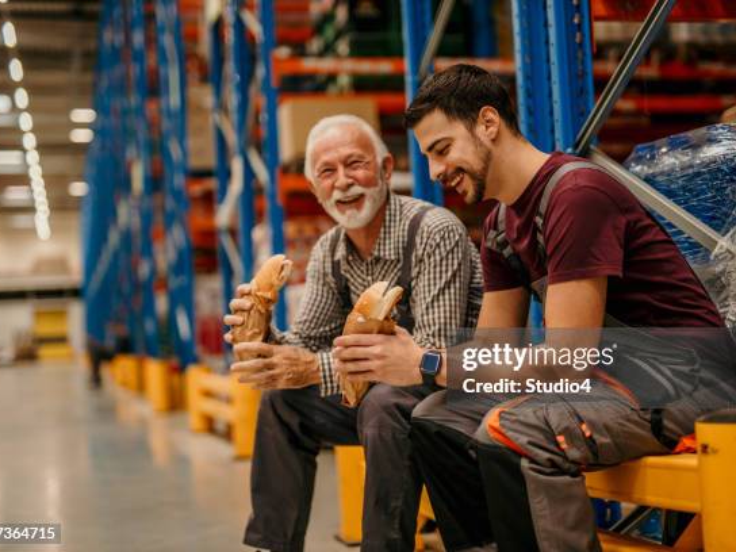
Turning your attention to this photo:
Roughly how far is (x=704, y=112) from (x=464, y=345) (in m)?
5.01

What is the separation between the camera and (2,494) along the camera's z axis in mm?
4661

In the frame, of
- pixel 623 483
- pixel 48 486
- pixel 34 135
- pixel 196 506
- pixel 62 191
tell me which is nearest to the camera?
pixel 623 483

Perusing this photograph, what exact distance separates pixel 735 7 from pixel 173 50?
647cm

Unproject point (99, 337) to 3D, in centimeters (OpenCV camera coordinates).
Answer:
(-668, 153, 2272)

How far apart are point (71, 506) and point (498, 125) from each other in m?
3.06

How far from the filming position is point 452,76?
2.14 m

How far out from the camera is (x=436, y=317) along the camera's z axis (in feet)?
8.49

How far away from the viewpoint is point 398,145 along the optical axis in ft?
21.3

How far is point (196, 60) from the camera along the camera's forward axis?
10.7m

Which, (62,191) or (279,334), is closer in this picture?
(279,334)

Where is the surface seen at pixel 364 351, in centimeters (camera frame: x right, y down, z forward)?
(-1, 17, 206)

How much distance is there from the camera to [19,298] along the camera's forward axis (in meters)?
38.7

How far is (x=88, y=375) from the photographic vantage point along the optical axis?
735 inches

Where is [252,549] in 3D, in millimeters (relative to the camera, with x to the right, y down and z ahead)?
(-406, 961, 3201)

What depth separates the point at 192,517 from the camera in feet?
12.6

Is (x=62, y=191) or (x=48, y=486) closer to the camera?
(x=48, y=486)

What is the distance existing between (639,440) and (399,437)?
0.66m

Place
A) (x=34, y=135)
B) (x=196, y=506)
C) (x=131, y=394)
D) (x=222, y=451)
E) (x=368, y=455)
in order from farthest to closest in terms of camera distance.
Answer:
(x=34, y=135) → (x=131, y=394) → (x=222, y=451) → (x=196, y=506) → (x=368, y=455)

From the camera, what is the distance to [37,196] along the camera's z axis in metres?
37.5

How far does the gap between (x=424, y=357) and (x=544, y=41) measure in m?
1.53

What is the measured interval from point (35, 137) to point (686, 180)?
92.3 feet
